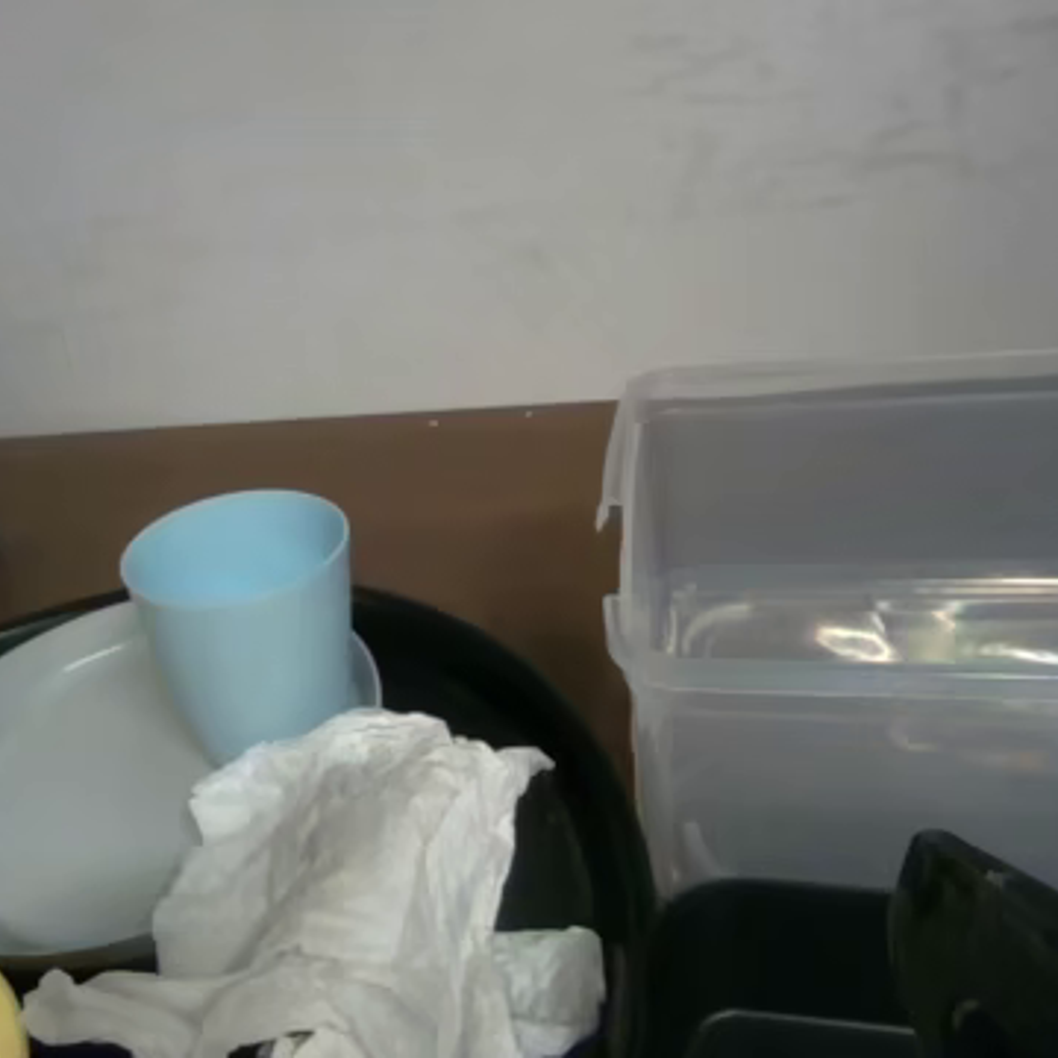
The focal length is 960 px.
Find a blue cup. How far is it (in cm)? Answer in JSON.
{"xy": [248, 609], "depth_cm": 29.0}
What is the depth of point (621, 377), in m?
0.607
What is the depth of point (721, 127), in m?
0.525
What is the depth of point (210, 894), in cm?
27.7
